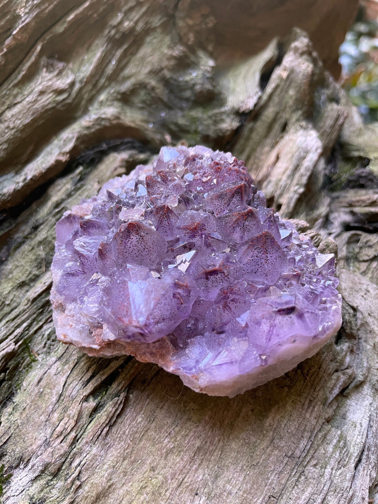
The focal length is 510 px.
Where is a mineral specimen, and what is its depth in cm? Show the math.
Pixel: (192, 275)
Endpoints: (57, 232), (339, 321)
Size in pixels = sqrt((339 - 57)**2 + (321 - 232)**2) = 296 px
Actual size ~ 9.0 cm
Depth = focal length * actual size / size in pixels = 510 * 9.0 / 296 = 15.5 cm
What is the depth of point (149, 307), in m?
0.14
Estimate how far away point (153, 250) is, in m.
0.15
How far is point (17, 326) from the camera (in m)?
0.18
